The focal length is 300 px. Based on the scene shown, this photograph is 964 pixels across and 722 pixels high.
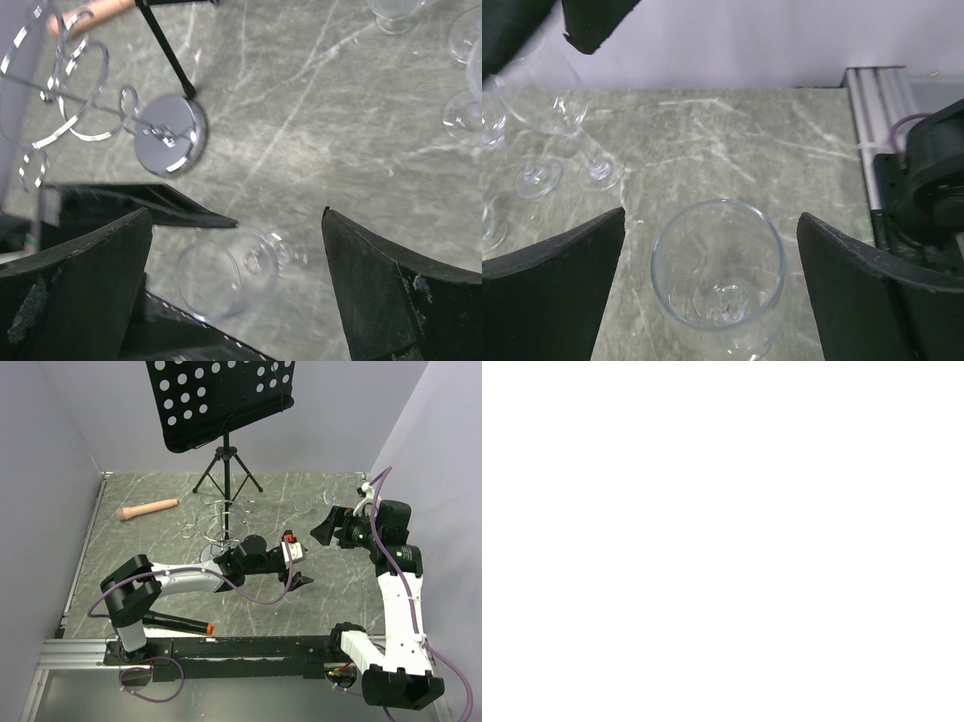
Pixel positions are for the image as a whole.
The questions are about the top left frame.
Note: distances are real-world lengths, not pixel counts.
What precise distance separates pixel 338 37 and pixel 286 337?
1.367 feet

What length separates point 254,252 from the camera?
1.407ft

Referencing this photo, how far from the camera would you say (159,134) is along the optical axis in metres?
0.500

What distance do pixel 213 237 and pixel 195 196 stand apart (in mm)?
74

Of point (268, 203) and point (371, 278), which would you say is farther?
point (268, 203)

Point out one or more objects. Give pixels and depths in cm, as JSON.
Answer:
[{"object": "rack", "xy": [169, 135], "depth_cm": 49.6}]

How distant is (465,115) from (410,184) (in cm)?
9.8

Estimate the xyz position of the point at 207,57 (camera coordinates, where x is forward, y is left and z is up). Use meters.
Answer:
(0.504, 0.067, 0.206)

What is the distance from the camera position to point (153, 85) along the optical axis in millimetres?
553

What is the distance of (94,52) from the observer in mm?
643

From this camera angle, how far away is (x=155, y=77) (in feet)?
1.816

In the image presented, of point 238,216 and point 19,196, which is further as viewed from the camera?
point 19,196

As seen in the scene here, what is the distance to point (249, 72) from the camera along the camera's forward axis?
46.5 centimetres

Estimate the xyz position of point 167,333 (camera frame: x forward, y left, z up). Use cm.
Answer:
(22.8, 6.1, -12.0)

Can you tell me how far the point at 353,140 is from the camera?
1.264 feet

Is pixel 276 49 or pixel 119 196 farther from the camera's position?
pixel 276 49

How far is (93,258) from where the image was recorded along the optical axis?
0.307 ft

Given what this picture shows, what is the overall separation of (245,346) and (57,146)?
1.904 ft
